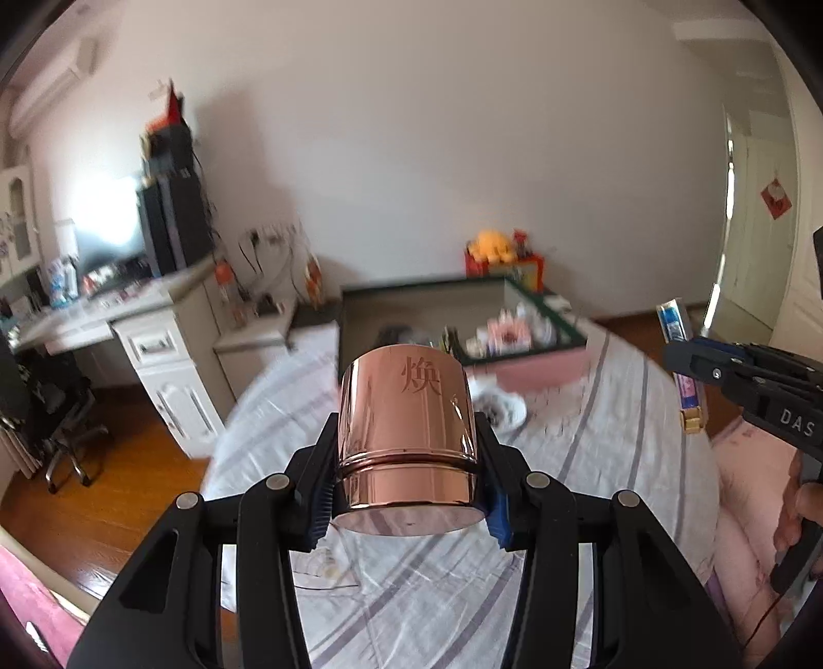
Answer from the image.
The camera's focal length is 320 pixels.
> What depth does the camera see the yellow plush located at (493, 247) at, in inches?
49.4
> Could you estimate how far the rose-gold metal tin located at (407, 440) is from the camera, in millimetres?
79
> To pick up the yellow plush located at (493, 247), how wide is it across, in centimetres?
19.2
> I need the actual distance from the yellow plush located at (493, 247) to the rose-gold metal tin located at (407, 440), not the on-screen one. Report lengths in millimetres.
1299
